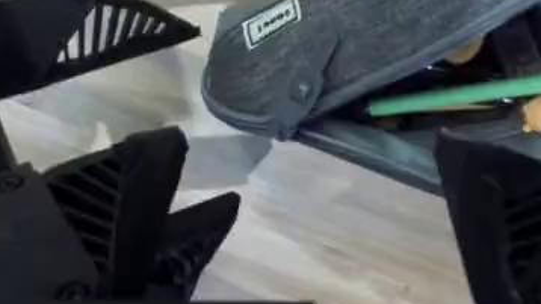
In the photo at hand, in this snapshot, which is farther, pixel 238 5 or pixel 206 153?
pixel 206 153

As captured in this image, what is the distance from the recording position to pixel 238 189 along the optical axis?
423 mm

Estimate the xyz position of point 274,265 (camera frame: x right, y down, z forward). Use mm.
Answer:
(4, 90, 454)

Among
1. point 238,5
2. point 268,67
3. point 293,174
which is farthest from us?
point 293,174

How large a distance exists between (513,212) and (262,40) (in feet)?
0.647

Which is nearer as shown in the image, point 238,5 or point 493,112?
point 493,112

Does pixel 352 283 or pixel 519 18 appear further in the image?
pixel 352 283

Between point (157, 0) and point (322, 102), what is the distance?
0.152 m

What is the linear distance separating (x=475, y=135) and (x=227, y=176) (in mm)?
185

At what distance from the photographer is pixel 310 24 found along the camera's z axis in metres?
0.288

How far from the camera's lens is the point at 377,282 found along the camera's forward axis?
1.456ft

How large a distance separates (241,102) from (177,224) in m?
0.077

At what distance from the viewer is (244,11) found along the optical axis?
32.9cm

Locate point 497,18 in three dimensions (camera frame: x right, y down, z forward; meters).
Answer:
(0.105, -0.061, 0.245)

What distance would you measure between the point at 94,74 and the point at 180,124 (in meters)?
0.069

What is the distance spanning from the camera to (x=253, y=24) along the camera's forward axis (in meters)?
0.311

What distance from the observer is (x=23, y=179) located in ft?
0.479

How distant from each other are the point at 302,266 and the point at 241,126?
0.191 metres

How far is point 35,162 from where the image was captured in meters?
0.443

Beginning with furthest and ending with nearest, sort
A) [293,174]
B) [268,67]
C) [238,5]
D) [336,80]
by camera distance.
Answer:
[293,174] > [238,5] > [268,67] > [336,80]

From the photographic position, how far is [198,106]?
1.289ft

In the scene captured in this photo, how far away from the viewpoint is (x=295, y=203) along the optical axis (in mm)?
420

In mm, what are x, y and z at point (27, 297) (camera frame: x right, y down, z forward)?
(-47, 28, 113)
